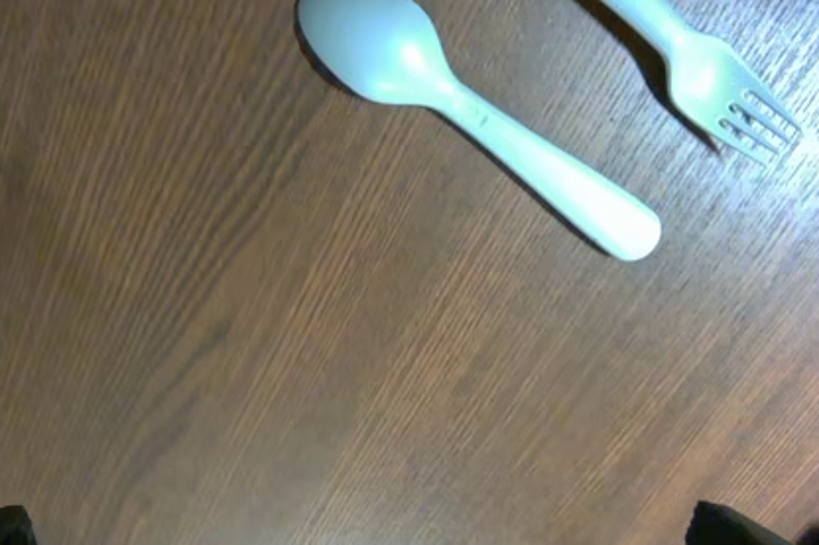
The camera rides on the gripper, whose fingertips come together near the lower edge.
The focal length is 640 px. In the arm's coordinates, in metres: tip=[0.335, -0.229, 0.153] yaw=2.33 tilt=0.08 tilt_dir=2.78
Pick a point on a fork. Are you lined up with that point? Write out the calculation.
Fork: at (717, 93)
Where the gripper would land: (317, 237)
Offset right in the image: about 0.142 m
Offset up in the image: about 0.054 m
Image right, in the arm's axes = (cos(yaw), sin(yaw)) = (cos(2.33), sin(2.33)) = (-0.688, 0.725)
Image up, in the arm's axes = (-sin(yaw), cos(yaw)) = (-0.725, -0.688)
Move = offset right * image right + offset up * image up = 0.142 * (-0.688, 0.725) + 0.054 * (-0.725, -0.688) = (-0.137, 0.066) m
New position = tip + move = (0.335, -0.229) + (-0.137, 0.066) = (0.198, -0.163) m
Distance to move = sqrt((-0.137)^2 + 0.066^2) = 0.152 m
Lined up (within 0.02 m)? 0.152 >= 0.02, so no
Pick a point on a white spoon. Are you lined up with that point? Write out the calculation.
White spoon: at (373, 36)
Where the gripper would land: (317, 237)
Offset right in the image: about 0.018 m
Offset up in the image: about 0.071 m
Image right, in the arm's axes = (cos(yaw), sin(yaw)) = (cos(2.33), sin(2.33)) = (-0.688, 0.725)
Image up, in the arm's axes = (-sin(yaw), cos(yaw)) = (-0.725, -0.688)
Move = offset right * image right + offset up * image up = 0.018 * (-0.688, 0.725) + 0.071 * (-0.725, -0.688) = (-0.064, -0.036) m
New position = tip + move = (0.335, -0.229) + (-0.064, -0.036) = (0.271, -0.265) m
Distance to move = sqrt((-0.064)^2 + (-0.036)^2) = 0.073 m
Lined up (within 0.02 m)? 0.073 >= 0.02, so no
